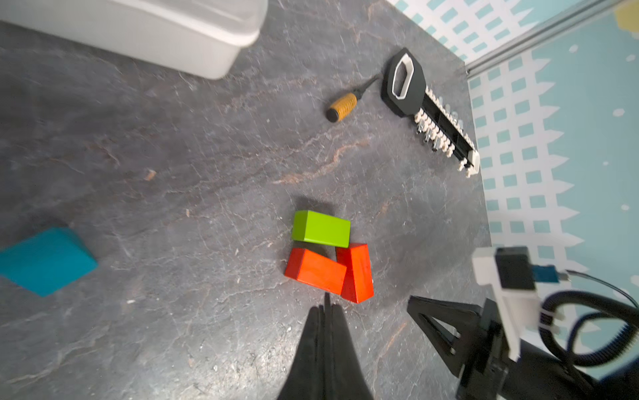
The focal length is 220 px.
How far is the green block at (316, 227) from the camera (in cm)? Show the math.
Physical size ≈ 6.5 cm
Edge pixels: (293, 224), (349, 232)
Apparent size = √((349 - 293)² + (232 - 224)²) = 57 px
Distance = focal length × physical size / apparent size = 220 × 6.5 / 57 = 25.1 cm
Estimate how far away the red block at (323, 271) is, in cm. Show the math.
Physical size ≈ 6.3 cm
Edge pixels: (289, 260), (344, 279)
Apparent size = √((344 - 289)² + (279 - 260)²) = 58 px
Distance = focal length × physical size / apparent size = 220 × 6.3 / 58 = 23.9 cm
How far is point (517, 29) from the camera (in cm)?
57.3
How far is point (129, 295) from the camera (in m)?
0.164
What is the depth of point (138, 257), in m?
0.170
